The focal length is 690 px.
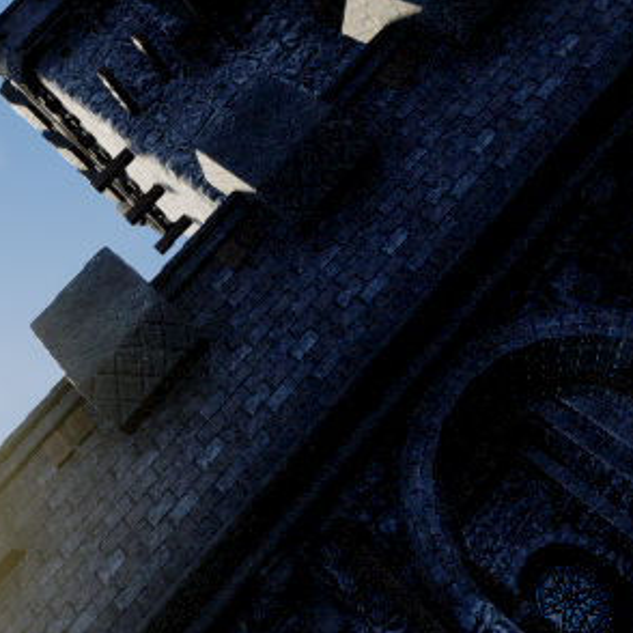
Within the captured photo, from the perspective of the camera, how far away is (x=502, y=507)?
955 inches

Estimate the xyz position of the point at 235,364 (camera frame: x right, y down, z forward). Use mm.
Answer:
(-938, 494, 7661)

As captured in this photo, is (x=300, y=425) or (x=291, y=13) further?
(x=291, y=13)

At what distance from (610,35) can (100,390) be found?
688 cm

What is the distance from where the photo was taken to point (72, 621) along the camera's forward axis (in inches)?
280

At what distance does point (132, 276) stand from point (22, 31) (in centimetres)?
1506

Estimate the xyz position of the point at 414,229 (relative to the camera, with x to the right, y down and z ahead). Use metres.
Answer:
(1.00, -0.99, 7.70)

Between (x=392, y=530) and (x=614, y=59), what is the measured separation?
5481mm

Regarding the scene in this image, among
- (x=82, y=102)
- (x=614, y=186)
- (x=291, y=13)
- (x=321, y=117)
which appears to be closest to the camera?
(x=614, y=186)

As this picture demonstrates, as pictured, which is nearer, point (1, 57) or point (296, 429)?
point (296, 429)

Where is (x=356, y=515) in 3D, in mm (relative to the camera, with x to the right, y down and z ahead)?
(310, 1898, 7281)

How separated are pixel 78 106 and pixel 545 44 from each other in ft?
44.6

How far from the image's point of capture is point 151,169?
56.2ft

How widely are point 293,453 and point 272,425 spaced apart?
39cm

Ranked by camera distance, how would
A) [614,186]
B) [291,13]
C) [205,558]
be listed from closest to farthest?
[205,558]
[614,186]
[291,13]

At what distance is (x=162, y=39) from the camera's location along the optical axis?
57.1 ft

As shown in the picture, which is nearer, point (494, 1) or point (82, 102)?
point (494, 1)

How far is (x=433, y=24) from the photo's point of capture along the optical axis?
8282 mm

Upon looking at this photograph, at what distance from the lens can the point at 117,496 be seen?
7465mm

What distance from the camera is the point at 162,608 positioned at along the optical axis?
689cm

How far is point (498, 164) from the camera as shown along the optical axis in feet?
25.3

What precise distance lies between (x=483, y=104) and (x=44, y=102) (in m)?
15.8

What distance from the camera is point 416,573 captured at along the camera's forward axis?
6.97 meters
